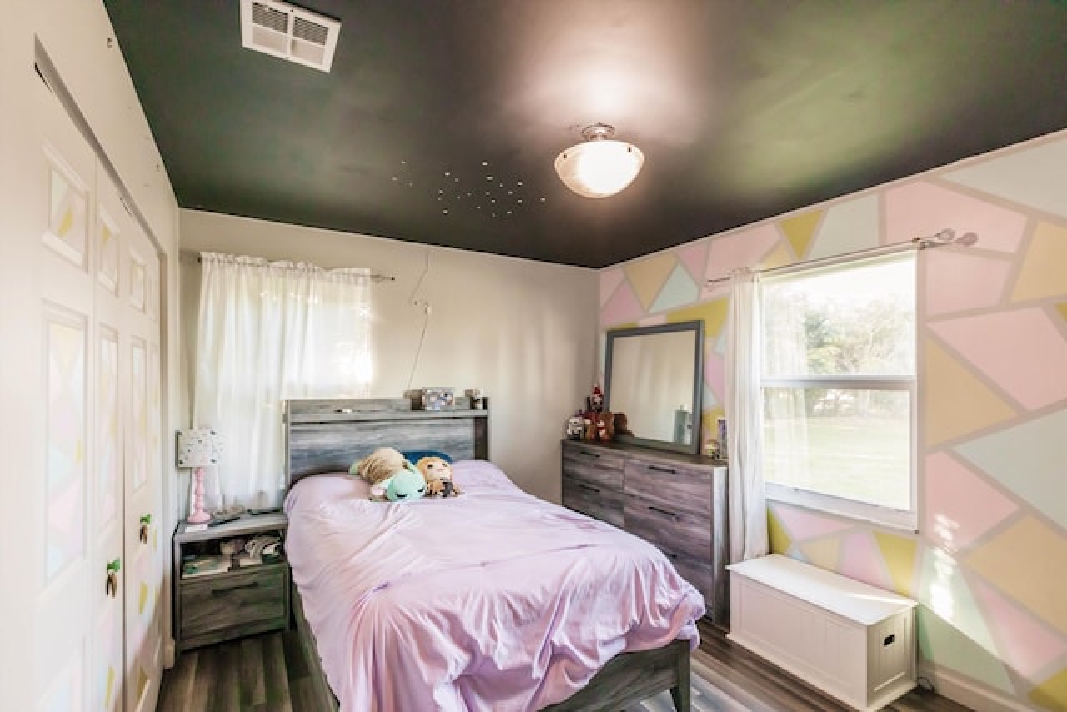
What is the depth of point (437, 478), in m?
3.130
